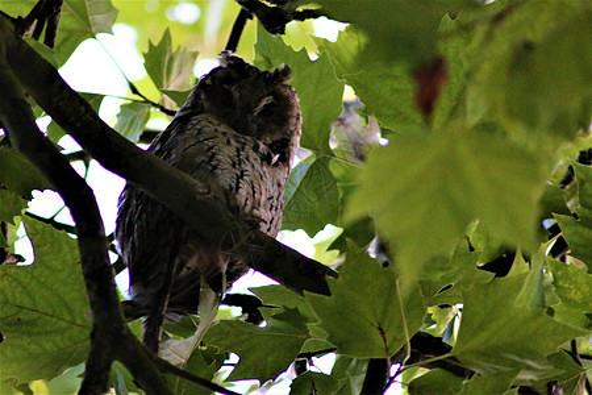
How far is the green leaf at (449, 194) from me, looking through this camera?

31.8 inches

